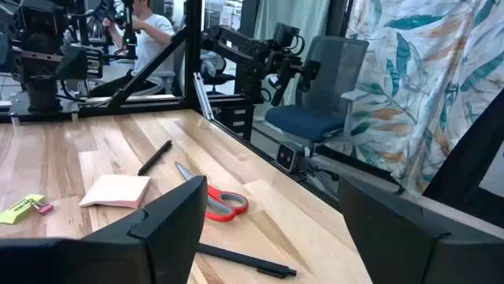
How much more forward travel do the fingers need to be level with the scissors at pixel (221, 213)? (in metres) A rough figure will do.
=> 0.21 m forward.
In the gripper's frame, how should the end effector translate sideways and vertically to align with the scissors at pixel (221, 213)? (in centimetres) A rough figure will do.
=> It's 6 cm left and 16 cm down.
